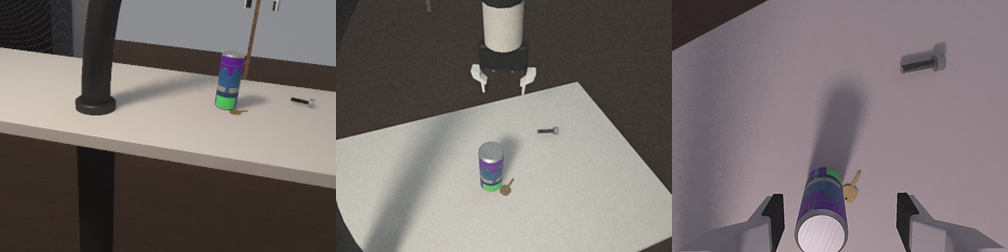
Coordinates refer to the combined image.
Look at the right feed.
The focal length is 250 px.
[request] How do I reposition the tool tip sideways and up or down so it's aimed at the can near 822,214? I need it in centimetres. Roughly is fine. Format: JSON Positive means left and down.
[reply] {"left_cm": 2, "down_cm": 5}
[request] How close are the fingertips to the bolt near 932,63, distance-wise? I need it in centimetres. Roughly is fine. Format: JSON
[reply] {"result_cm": 27}
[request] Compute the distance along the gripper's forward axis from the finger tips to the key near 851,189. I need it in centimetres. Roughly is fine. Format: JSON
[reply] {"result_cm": 23}
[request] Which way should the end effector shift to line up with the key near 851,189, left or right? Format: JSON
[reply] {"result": "right"}
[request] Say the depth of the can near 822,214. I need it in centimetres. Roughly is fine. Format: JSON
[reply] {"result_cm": 24}
